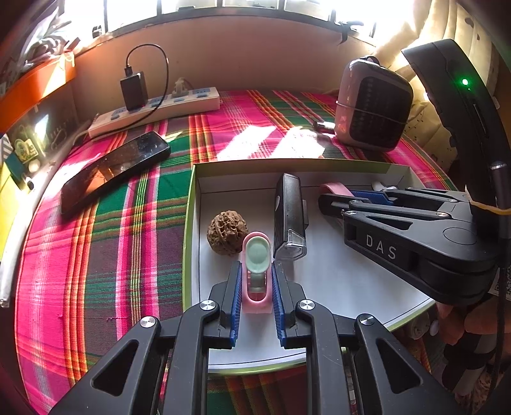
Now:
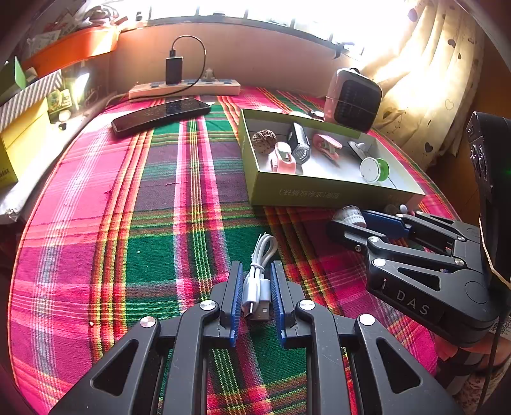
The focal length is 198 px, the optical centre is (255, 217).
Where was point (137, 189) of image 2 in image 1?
[82, 320]
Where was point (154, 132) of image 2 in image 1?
[98, 208]
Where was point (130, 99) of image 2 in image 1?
[92, 138]
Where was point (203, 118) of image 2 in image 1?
[158, 171]
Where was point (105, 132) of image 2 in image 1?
[57, 206]
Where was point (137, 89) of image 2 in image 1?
[97, 124]
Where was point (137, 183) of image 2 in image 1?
[81, 310]
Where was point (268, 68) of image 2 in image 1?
[258, 64]
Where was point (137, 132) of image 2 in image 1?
[82, 211]
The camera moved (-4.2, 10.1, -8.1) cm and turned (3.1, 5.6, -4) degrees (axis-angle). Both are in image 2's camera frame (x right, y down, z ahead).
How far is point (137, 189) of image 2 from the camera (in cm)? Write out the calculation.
Same point in image 1: (82, 320)
Lens distortion: too large to triangulate
Estimated depth ≈ 15.6 cm
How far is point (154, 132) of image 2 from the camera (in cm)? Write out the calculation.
Same point in image 1: (98, 208)
Lens distortion: too large to triangulate
Estimated depth ≈ 22.3 cm
